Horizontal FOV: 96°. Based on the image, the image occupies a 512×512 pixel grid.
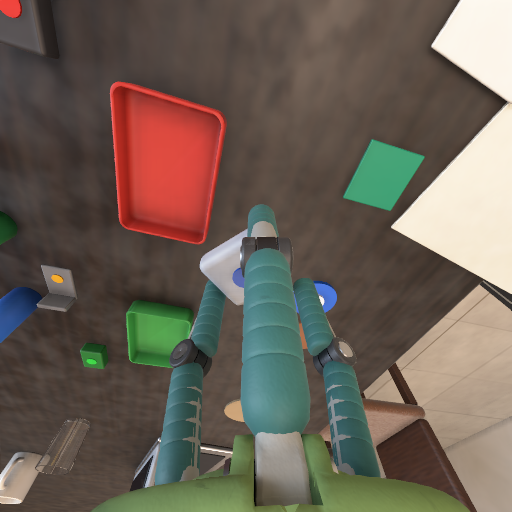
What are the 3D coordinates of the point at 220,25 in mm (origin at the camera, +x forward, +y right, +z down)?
(174, -27, -176)

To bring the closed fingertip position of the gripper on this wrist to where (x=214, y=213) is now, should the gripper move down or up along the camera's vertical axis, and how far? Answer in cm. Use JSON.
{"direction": "up", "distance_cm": 6.0}

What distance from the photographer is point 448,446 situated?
9.376ft

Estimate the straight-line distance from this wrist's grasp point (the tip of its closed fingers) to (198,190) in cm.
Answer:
15.2

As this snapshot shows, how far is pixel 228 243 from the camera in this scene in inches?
4.80

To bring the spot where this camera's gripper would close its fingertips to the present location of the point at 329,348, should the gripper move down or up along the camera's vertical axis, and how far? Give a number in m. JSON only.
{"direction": "down", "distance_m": 0.031}

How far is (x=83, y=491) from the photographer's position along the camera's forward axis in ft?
3.145

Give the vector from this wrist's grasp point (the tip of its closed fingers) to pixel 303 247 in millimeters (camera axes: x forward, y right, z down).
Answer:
(157, 57, -22)

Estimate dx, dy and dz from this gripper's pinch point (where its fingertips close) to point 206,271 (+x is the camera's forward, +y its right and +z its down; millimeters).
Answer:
(-5, -30, -3)

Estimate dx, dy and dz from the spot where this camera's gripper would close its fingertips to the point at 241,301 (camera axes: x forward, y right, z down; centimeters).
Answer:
(0.8, -1.2, 1.6)

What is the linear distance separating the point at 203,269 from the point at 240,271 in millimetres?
21

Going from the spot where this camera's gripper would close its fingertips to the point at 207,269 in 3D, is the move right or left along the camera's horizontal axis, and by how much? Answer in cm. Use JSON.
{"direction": "left", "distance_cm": 2.9}

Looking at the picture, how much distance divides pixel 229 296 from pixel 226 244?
1.32 inches

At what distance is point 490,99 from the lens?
0.662ft

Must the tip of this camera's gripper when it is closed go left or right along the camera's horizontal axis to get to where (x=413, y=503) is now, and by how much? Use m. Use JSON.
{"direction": "right", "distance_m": 0.019}

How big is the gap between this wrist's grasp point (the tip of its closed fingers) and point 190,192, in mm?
156

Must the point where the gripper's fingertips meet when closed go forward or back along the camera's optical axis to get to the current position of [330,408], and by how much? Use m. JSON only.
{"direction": "back", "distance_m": 0.042}

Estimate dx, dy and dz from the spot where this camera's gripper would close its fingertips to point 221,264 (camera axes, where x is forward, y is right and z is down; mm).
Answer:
(-8, -21, -7)

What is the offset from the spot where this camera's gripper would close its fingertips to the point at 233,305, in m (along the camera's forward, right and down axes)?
(0.214, -0.037, 0.063)

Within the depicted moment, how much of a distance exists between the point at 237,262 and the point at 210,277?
0.019 m
